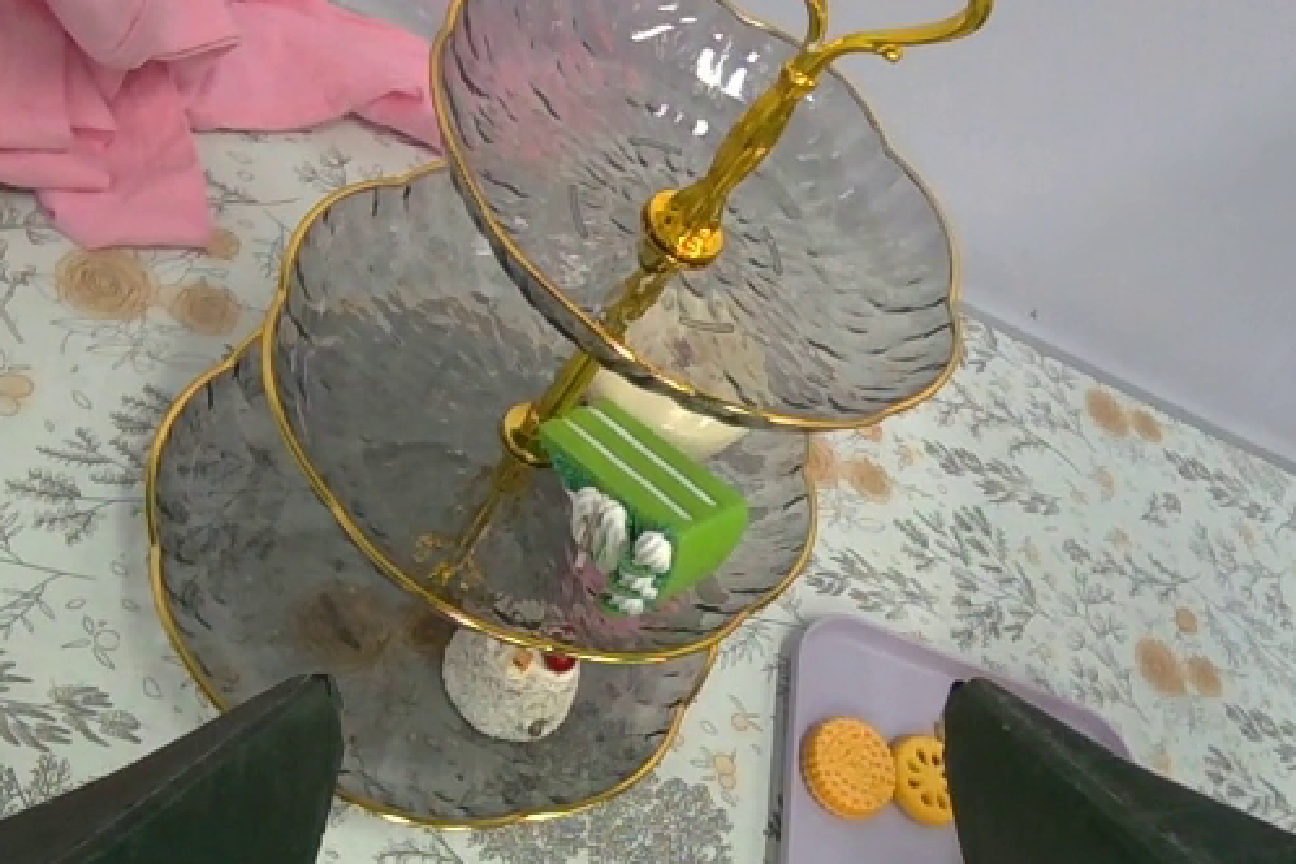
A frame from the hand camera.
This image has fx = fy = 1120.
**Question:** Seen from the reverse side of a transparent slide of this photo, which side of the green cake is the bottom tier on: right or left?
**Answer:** right

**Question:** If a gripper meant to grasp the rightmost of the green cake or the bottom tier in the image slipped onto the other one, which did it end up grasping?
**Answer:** the bottom tier

